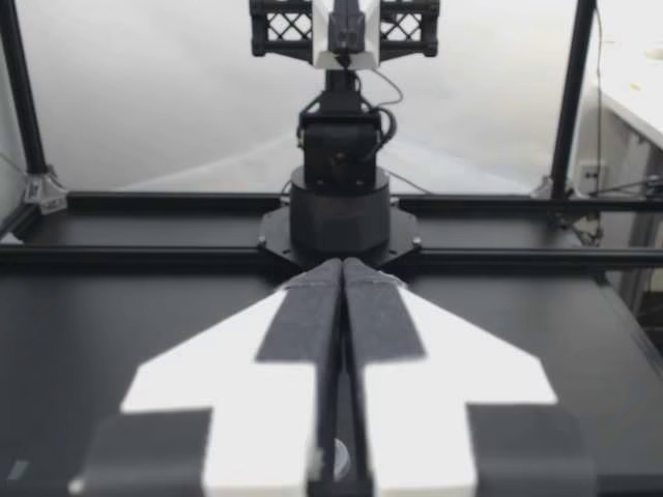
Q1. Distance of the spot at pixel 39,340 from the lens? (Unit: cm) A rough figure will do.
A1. Estimated at 67 centimeters.

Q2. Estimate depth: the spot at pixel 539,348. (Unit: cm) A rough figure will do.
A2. About 65 centimeters from the camera.

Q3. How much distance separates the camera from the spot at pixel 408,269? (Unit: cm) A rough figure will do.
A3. The spot at pixel 408,269 sits about 80 centimeters away.

